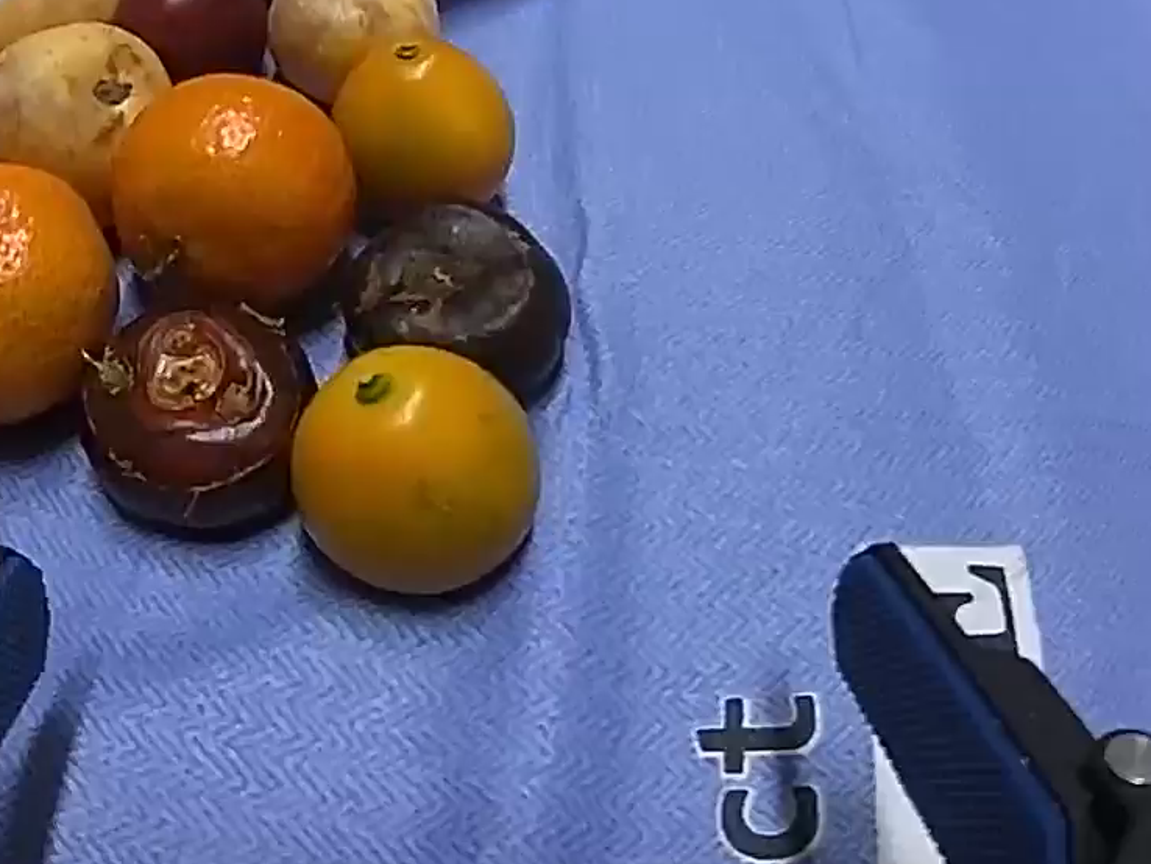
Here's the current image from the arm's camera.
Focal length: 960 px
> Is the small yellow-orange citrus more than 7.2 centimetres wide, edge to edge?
Nope
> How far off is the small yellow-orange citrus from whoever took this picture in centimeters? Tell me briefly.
13.2 centimetres.
